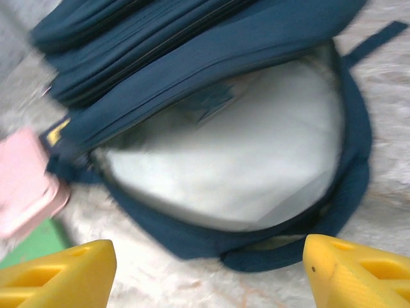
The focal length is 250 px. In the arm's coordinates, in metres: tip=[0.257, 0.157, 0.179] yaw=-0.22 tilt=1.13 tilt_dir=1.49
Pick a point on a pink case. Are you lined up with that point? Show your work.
Pink case: at (21, 183)
Where the gripper would land, going straight down: (262, 305)
Gap right in the image ≈ -0.308 m
Gap up in the image ≈ 0.157 m
Image right, in the arm's axes = (cos(yaw), sin(yaw)) = (cos(-0.22), sin(-0.22)) = (0.976, -0.218)
Image up, in the arm's axes = (-sin(yaw), cos(yaw)) = (0.218, 0.976)
Move = gap right × image right + gap up × image up = -0.308 × (0.976, -0.218) + 0.157 × (0.218, 0.976) = (-0.266, 0.220) m
Target = tip + move = (0.257, 0.157) + (-0.266, 0.220) = (-0.009, 0.377) m
Length of the move = √((-0.266)² + 0.220²) = 0.345 m
Lined up (within 0.02 m)? 0.345 ≥ 0.02, so no
